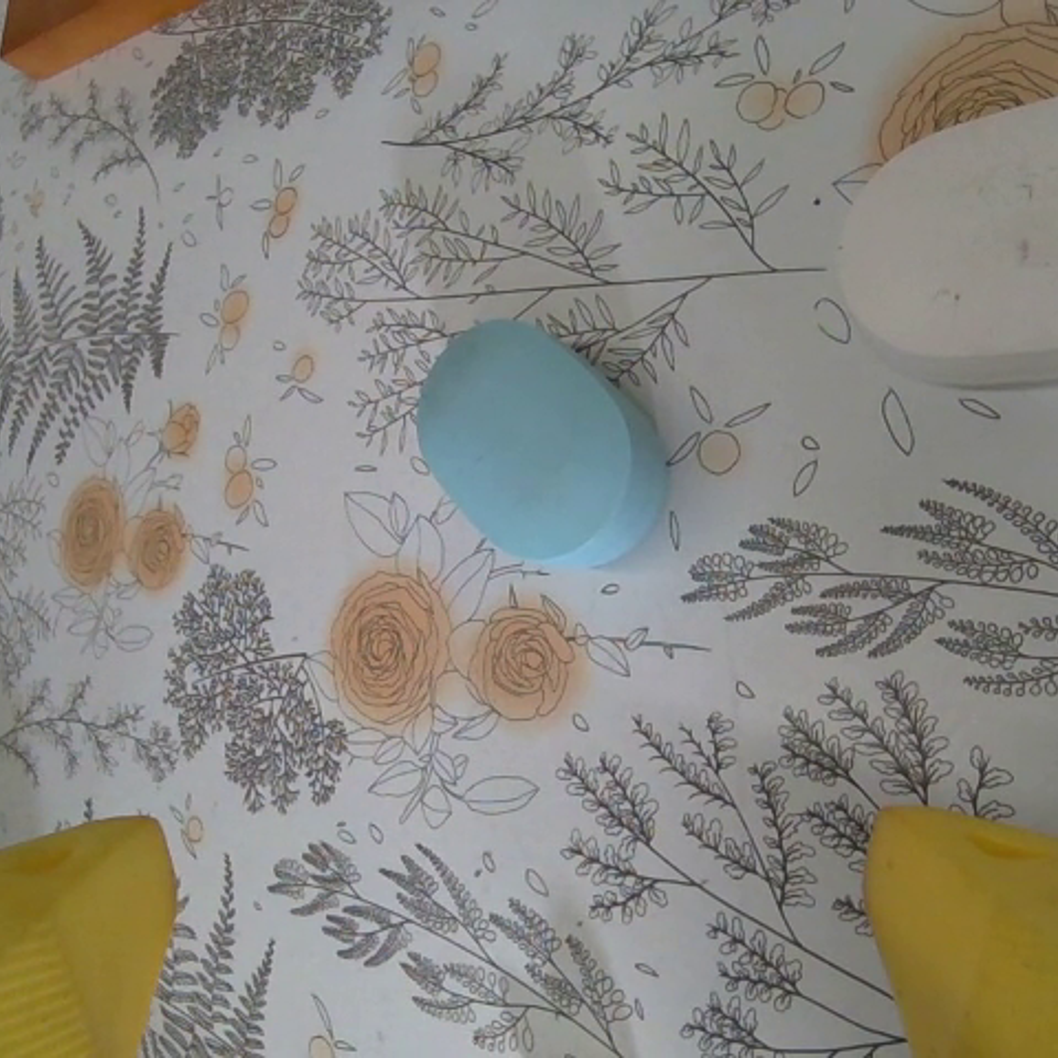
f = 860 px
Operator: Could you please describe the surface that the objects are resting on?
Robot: They are on a white surface printed with dark line-drawn plants and orange flowers.
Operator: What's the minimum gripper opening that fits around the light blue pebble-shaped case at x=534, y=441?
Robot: Approximately 4.1 cm.
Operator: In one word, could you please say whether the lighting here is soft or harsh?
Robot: Soft
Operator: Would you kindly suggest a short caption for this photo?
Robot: Rounded objects between yellow gripper fingers
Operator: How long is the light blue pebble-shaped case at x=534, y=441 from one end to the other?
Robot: Approximately 6.1 cm.
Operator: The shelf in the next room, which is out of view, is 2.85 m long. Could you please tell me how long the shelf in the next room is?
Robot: 2.85 m
